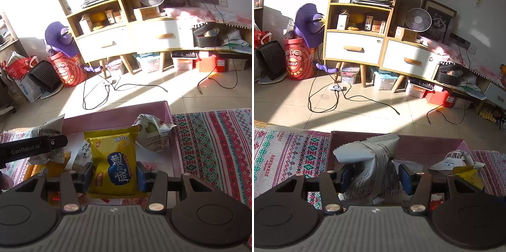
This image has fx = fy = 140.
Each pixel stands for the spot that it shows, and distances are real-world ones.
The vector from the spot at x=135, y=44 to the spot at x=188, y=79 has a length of 0.418 m.
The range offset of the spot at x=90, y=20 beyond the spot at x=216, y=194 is 0.732 m.
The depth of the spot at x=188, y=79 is 0.883 m.
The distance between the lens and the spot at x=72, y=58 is 1.045 m.
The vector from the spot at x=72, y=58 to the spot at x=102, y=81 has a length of 0.333 m.
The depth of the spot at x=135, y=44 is 0.845 m.
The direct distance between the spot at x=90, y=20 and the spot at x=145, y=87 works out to 0.623 m.
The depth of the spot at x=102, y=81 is 1.091 m.
